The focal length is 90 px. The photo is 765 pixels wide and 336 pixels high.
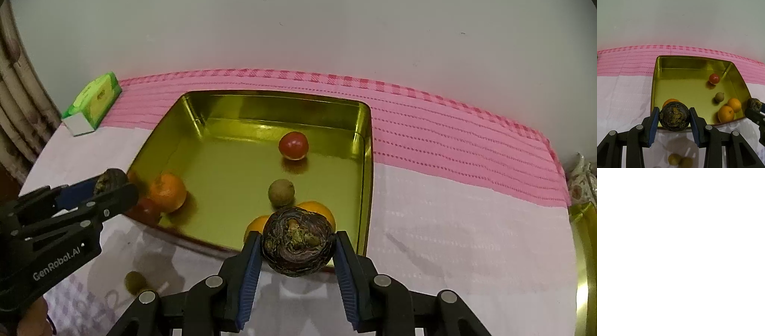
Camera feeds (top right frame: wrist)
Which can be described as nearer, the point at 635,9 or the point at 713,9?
the point at 635,9

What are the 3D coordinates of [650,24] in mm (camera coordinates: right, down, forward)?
(-102, -209, 266)

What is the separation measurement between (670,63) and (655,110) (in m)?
0.17

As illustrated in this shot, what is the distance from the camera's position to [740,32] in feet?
0.95

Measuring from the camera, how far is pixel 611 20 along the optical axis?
0.692ft

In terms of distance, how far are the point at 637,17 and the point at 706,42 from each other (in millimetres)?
276

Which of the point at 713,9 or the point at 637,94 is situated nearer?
the point at 637,94

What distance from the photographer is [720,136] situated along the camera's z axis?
0.06 meters

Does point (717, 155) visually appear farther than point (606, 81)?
No

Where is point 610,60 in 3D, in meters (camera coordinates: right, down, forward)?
(-0.258, -0.090, 0.265)

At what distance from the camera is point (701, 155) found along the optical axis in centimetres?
14.5

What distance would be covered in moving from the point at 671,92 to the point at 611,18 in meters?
0.35

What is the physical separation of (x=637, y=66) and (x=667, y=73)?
0.10 meters

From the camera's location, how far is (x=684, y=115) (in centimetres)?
10.2

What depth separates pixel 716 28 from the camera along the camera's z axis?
0.949 ft

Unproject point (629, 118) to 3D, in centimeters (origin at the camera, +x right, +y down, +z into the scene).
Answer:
(-11.1, 7.5, 16.9)

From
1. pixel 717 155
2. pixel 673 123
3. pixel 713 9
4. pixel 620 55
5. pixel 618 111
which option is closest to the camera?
pixel 717 155

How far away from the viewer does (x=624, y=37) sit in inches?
11.11

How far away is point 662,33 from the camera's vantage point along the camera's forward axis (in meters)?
0.30

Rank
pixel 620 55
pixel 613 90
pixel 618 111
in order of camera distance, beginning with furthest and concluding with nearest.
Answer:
pixel 620 55, pixel 613 90, pixel 618 111

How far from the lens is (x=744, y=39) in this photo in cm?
31.2

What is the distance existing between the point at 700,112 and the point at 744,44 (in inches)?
14.92

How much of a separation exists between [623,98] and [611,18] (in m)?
0.30
